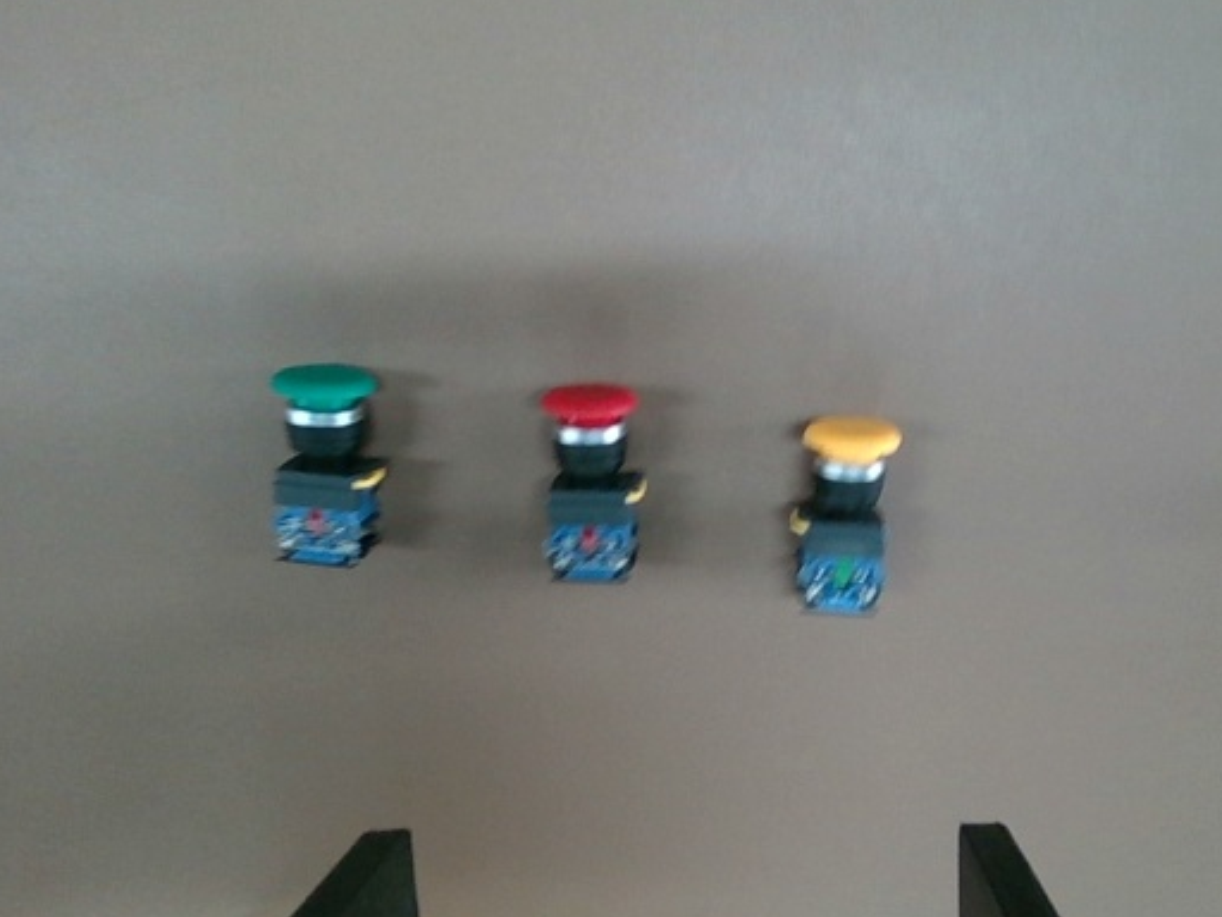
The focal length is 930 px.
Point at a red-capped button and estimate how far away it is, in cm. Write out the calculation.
Position in the image: (585, 404)
Edges: (542, 407), (636, 407)
Size in the image = 636 - 542 = 94 px
True size ≈ 3.7 cm
Distance from the camera = focal length · true size / size in the image = 930 · 3.7 / 94 = 36.6 cm
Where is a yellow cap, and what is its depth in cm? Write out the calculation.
Position in the image: (846, 440)
Edges: (803, 440), (900, 440)
Size in the image = 900 - 803 = 97 px
True size ≈ 4.1 cm
Distance from the camera = focal length · true size / size in the image = 930 · 4.1 / 97 = 39.3 cm
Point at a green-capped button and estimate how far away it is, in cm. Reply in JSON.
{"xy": [325, 388], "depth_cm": 36.5}
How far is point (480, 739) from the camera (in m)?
0.441
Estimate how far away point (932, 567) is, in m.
0.421
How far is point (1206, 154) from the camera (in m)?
0.369
